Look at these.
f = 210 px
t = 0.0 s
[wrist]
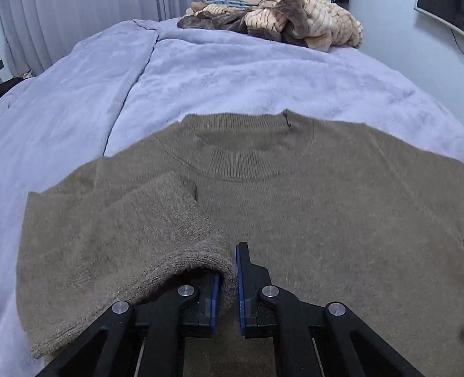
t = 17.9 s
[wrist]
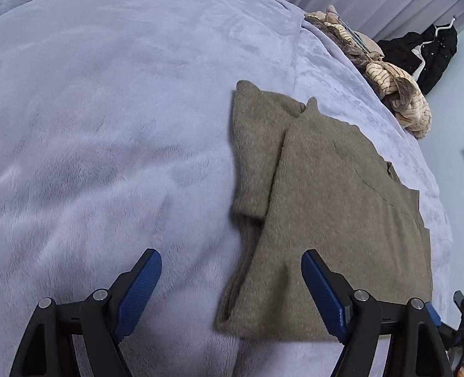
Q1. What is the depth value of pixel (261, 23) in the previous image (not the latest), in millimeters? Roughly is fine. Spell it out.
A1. Four hundred fifty-three millimetres

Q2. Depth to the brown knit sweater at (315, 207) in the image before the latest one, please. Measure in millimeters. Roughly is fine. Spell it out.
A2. One hundred seventy millimetres

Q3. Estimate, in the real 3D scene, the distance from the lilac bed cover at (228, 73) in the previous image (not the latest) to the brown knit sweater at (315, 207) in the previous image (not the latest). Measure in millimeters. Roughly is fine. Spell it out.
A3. Two hundred forty-six millimetres

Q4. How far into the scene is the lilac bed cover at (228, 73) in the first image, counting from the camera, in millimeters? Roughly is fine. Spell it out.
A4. Two hundred ninety-nine millimetres

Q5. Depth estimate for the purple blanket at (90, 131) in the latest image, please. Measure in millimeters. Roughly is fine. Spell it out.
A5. One hundred twenty-one millimetres

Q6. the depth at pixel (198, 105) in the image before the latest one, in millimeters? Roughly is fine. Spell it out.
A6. Two hundred sixty-five millimetres

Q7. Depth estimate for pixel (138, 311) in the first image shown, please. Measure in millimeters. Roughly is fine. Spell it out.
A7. Sixty-five millimetres

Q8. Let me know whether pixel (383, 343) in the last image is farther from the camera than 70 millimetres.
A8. Yes

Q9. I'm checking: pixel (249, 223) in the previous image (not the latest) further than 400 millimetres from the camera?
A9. No

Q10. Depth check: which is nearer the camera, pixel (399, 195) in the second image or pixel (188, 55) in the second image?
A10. Pixel (188, 55) in the second image

